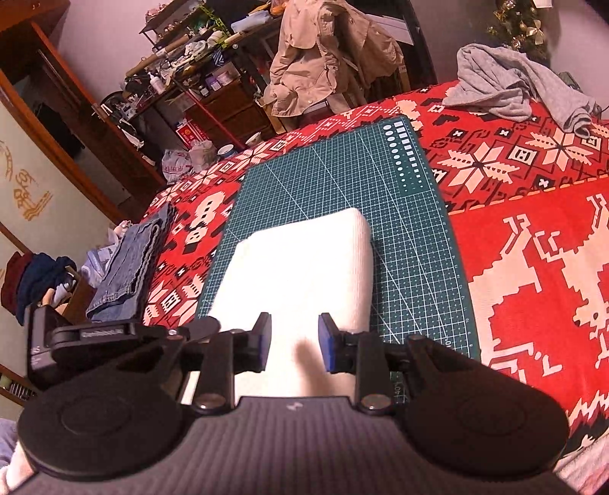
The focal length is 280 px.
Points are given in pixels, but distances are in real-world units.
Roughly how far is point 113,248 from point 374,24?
1.832m

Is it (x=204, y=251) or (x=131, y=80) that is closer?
(x=204, y=251)

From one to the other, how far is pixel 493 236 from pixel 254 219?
308 millimetres

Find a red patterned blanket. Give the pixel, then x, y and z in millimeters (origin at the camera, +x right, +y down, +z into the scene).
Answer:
[533, 267], at (202, 14, 173)

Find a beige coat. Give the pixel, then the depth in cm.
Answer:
(324, 65), 84.3 cm

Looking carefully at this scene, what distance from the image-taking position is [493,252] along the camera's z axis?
20.3 cm

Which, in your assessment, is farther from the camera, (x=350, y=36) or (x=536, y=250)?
(x=350, y=36)

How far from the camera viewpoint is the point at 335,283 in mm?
204

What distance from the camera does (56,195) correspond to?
4.469 ft

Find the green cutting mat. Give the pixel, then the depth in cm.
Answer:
(343, 179), 36.2 cm

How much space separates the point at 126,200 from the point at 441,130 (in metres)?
3.380

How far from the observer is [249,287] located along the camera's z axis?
244mm

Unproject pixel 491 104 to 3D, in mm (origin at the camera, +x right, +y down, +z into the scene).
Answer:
(285, -210, 291)

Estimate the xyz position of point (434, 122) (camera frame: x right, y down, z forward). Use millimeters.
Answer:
(208, -189, 350)

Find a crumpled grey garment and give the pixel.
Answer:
[514, 84]

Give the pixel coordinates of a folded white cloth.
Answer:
[301, 259]

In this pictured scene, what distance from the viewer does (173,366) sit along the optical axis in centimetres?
6.8

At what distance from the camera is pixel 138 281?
1.387 ft

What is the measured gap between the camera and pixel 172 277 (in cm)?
41.8

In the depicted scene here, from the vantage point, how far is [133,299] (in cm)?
39.9

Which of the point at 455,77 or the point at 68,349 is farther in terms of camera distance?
the point at 455,77

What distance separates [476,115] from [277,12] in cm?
136.0
